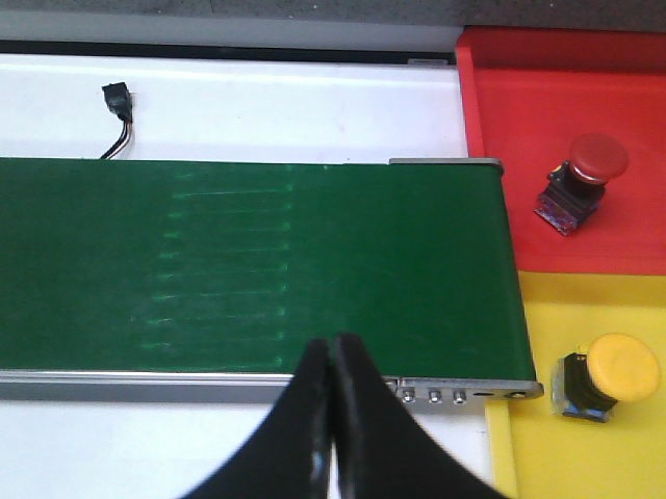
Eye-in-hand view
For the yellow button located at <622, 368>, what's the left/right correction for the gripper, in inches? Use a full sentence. Relative to the jaws, the side-to-side position of the yellow button located at <622, 368> is 6.0 in right.
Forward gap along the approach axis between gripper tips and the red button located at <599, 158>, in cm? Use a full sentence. The fingertips would come level with the red button located at <599, 158> after a forward move of 24.7 cm.
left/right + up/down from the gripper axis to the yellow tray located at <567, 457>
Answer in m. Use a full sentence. The alignment correction needed for the yellow tray located at <567, 457> in the tool frame is 0.146 m right and 0.173 m down.
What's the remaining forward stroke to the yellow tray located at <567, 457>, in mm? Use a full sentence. Projected onto the approach axis, the distance from the fingertips to the yellow tray located at <567, 457> comes to 159 mm.
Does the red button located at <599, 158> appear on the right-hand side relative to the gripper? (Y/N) Y.
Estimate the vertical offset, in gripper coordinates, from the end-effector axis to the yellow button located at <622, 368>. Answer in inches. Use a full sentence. The TCP, moving up or down in the gripper's own frame to center on the yellow button located at <622, 368>, needs to go 3.6 in down.
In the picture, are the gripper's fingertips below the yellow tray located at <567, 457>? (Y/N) N.
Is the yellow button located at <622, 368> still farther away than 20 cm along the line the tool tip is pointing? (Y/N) N.
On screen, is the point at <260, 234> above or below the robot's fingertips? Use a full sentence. In the picture, the point at <260, 234> is above the robot's fingertips.
